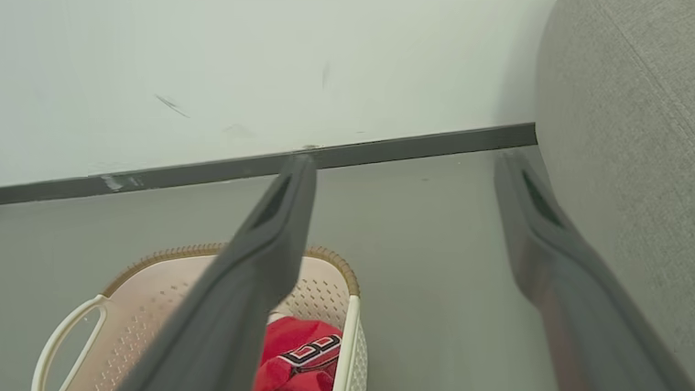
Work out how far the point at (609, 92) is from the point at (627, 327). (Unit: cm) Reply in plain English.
From the point at (609, 92) to the point at (627, 327) it is 30.2 cm.
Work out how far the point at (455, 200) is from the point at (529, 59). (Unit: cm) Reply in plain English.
From the point at (455, 200) to the point at (529, 59) it is 22.0 cm.
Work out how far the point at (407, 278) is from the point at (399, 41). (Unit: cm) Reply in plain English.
From the point at (407, 278) to the point at (399, 41) it is 30.8 cm.
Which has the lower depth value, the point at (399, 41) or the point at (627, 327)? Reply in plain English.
The nearer to the camera, of the point at (399, 41) and the point at (627, 327), is the point at (627, 327).
